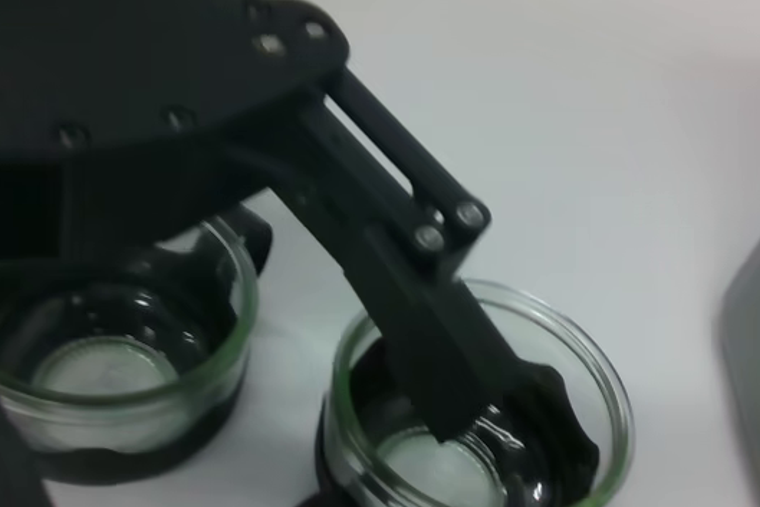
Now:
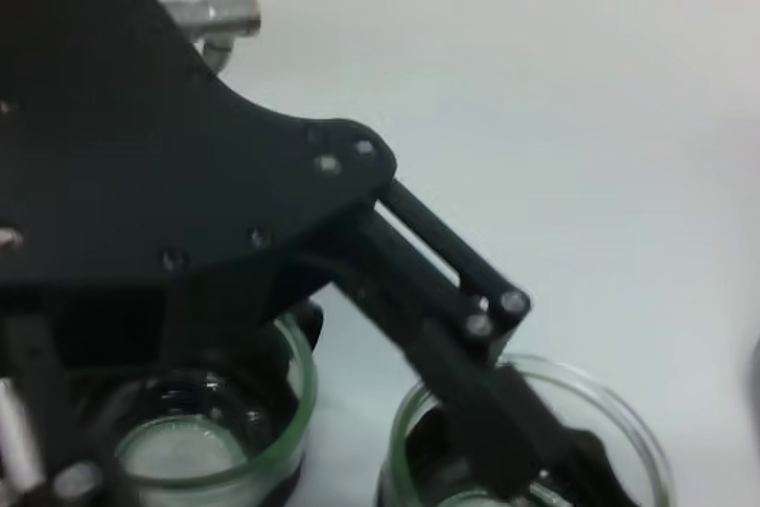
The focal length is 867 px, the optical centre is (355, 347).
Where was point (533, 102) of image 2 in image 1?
[512, 31]
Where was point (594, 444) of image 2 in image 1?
[552, 379]
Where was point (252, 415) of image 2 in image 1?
[188, 336]
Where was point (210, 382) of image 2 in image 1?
[142, 300]
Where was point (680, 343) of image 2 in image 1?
[650, 287]
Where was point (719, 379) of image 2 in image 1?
[688, 325]
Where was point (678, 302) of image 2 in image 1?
[651, 244]
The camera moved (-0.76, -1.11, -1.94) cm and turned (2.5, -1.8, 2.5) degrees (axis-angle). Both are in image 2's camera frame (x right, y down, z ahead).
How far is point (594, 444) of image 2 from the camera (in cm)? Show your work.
Match in image 1: (552, 379)
Lens distortion: small
With the camera's turn undone = (552, 379) rotated by (-2.5, 1.8, -2.5) degrees = (583, 408)
Shift in y = 408 - 444 = -36 px
Pixels from centre = 408 - 347 = 61 px
Depth = (focal length * move down - pixels from centre * move ahead) / shift = (867 * (-1.11) - 61 * (-1.94)) / (-36) = (-962.37 - (-118.34)) / (-36) = -844.03 / (-36) = 23.4 cm
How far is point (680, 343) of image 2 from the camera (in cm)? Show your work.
Match in image 1: (650, 287)
Lens distortion: small
With the camera's turn undone = (650, 287) rotated by (-2.5, 1.8, -2.5) degrees = (678, 311)
Shift in y = 311 - 343 = -32 px
Pixels from centre = 311 - 347 = -36 px
Depth = (focal length * move down - pixels from centre * move ahead) / shift = (867 * (-1.11) - (-36) * (-1.94)) / (-32) = (-962.37 - 69.84) / (-32) = -1032.21 / (-32) = 32.3 cm
